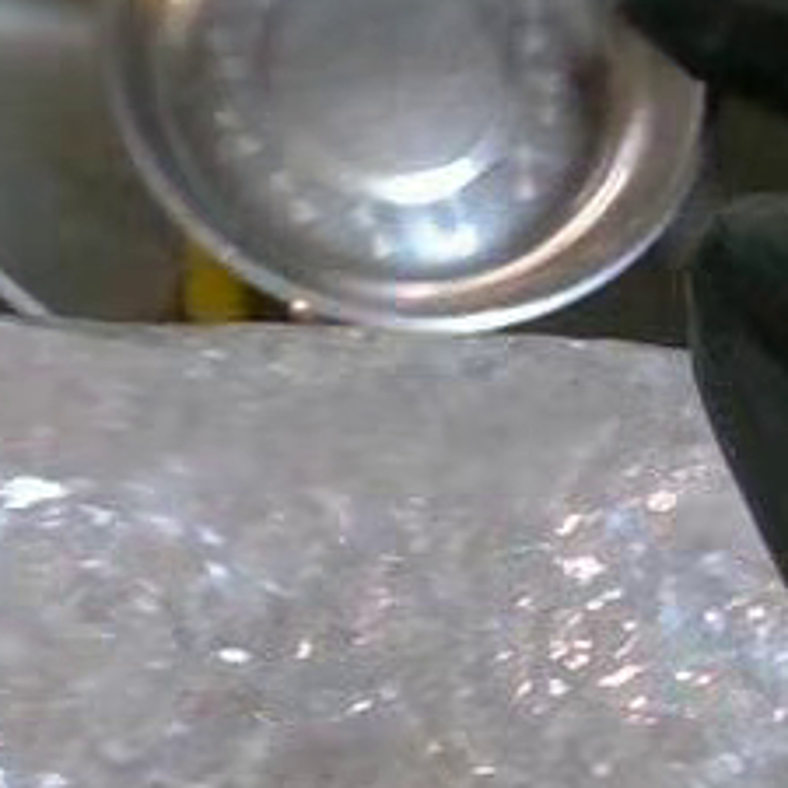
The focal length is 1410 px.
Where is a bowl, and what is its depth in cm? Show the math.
Location: (386, 92)
Endpoints: (106, 47), (649, 47)
Apparent span = 649 - 106 = 543 px
True span ≈ 14.1 cm
Distance from the camera = focal length * true span / apparent span = 1410 * 14.1 / 543 = 36.6 cm
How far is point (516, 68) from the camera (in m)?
0.365
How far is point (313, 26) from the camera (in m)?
0.361
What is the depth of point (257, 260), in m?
0.327
